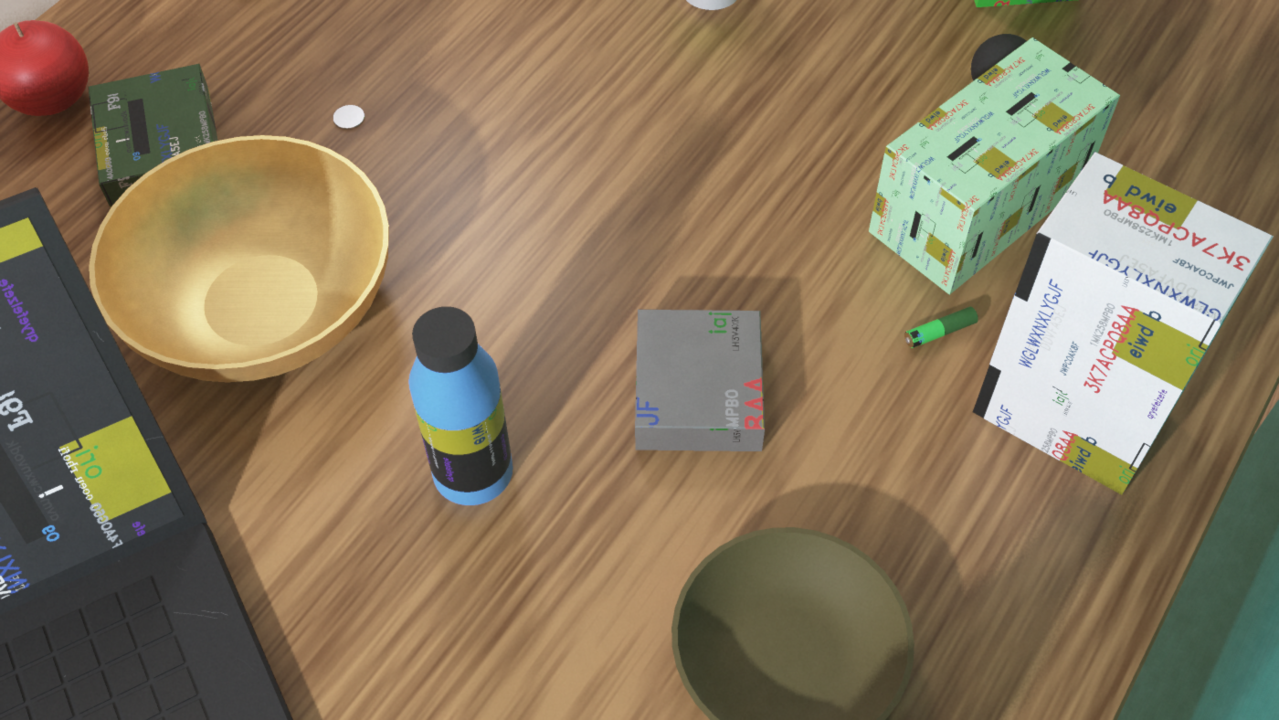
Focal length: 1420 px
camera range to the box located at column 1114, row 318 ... 0.681 m.
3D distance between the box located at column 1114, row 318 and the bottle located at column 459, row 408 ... 0.319 m.
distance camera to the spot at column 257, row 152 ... 0.858 m.
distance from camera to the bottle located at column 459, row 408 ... 0.697 m.
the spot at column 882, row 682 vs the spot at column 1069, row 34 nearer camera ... The spot at column 882, row 682.
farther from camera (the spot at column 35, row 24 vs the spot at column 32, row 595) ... The spot at column 35, row 24.
